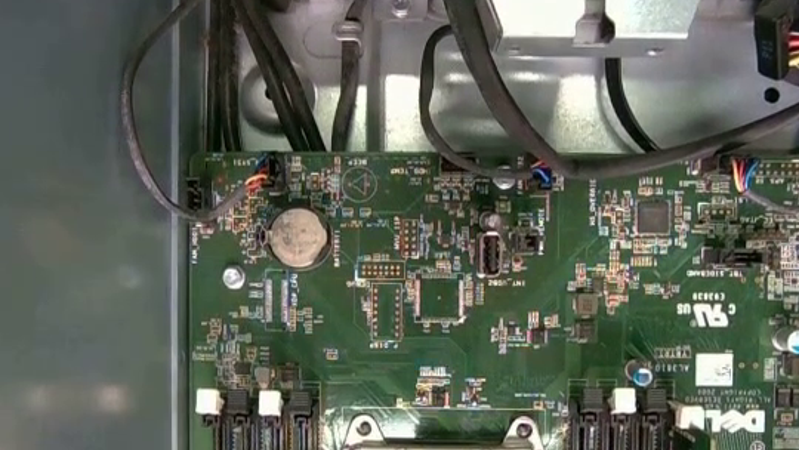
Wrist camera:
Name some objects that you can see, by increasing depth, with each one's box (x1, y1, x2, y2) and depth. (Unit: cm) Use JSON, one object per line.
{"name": "black cable", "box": [604, 58, 660, 152], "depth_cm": 20.4}
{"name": "silver screw", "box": [222, 265, 246, 290], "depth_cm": 20.5}
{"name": "black cable", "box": [419, 25, 530, 179], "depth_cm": 20.8}

